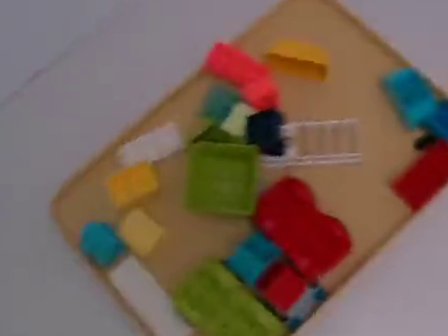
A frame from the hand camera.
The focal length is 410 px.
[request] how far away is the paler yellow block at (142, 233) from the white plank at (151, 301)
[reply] The distance is about 6 centimeters.
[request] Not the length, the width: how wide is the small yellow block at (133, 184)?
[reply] Approximately 5 centimeters.
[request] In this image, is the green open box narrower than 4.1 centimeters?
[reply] No.
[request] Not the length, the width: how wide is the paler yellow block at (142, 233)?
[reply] My estimate is 4 centimeters.
